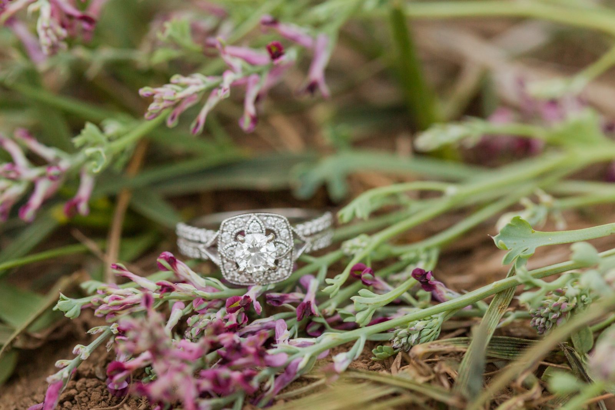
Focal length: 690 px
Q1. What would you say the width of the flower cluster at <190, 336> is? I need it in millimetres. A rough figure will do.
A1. 15 mm

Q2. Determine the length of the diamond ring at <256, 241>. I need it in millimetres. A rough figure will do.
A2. 20 mm

